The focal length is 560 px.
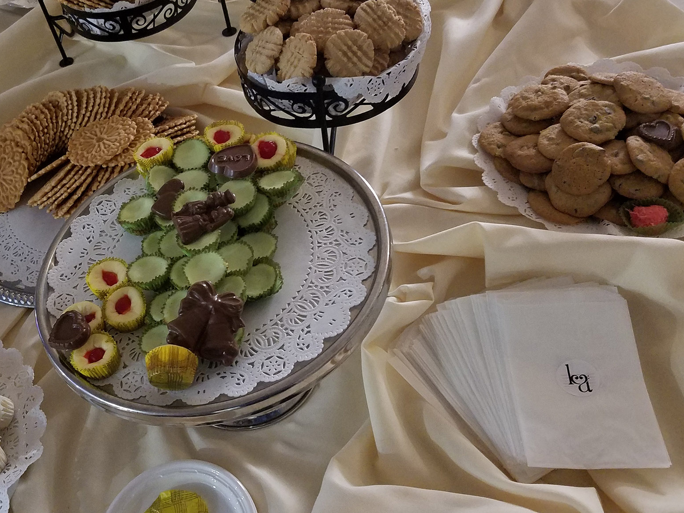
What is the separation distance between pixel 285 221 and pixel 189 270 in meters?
0.15

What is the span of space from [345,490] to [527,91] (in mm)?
729

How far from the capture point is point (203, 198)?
70 centimetres

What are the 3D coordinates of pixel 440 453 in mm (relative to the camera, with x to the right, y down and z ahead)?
(124, 249, 712)

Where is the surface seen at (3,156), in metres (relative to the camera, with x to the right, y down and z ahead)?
(-0.56, -0.16, 0.91)

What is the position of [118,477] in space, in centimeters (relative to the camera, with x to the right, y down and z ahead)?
(-29, 29, 73)

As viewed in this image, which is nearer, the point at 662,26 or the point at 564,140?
the point at 564,140

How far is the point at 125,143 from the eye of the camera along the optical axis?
88cm

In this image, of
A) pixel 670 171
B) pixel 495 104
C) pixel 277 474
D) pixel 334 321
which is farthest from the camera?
pixel 495 104

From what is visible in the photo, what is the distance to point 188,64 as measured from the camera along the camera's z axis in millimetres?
1097

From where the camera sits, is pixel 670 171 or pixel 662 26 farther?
pixel 662 26

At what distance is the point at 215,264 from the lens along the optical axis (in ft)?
2.07

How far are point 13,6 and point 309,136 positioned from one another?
2.89 feet

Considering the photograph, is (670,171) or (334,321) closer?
(334,321)

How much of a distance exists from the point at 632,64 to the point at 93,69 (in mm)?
1063

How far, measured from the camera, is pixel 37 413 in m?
0.71

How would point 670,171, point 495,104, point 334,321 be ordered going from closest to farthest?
1. point 334,321
2. point 670,171
3. point 495,104

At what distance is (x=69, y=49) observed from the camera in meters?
1.26

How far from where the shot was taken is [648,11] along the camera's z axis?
1164 millimetres

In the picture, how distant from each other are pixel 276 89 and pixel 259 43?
0.07m

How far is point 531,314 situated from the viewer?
76cm

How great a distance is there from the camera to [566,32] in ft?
3.86

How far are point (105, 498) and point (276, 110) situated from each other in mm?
559
